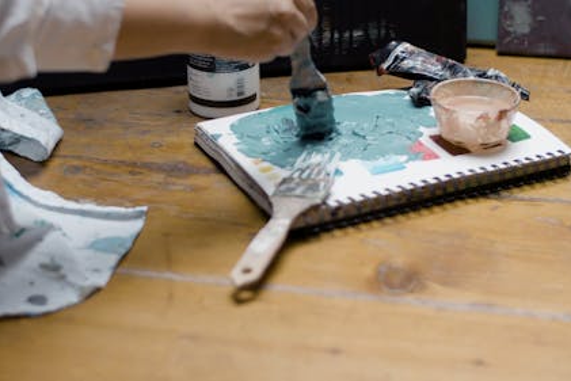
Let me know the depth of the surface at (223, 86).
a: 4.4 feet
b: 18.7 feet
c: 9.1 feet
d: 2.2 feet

a

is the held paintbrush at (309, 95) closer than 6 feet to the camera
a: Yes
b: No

a

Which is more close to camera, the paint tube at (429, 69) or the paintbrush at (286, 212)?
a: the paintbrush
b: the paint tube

a

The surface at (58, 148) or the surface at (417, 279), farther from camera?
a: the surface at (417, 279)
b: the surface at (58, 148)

b

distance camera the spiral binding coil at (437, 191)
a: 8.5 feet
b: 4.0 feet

b

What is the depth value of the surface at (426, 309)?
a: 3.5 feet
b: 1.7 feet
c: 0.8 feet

a

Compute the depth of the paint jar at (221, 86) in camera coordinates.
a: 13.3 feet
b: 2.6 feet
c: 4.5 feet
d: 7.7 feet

c

